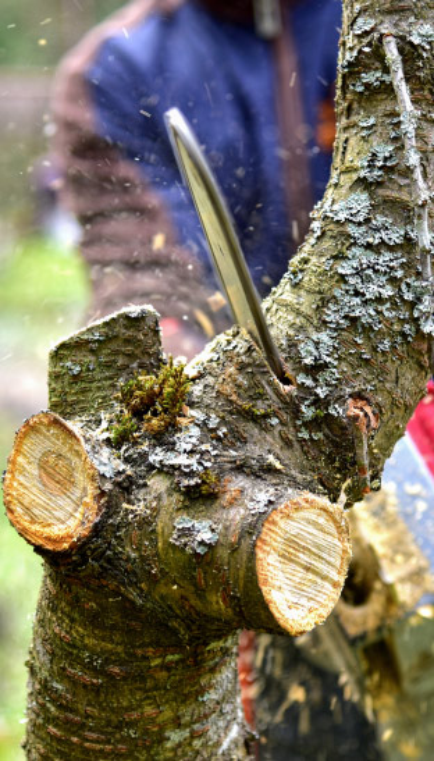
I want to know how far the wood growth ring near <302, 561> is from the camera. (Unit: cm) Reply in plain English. Approximately 53.4 cm.
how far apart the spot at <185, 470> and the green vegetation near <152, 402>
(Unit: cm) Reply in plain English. Best guess: 5.1 cm.
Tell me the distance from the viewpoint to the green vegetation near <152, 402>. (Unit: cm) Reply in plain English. That's 59.7 cm.
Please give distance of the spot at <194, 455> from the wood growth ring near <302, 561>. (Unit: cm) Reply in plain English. Approximately 8.3 cm.
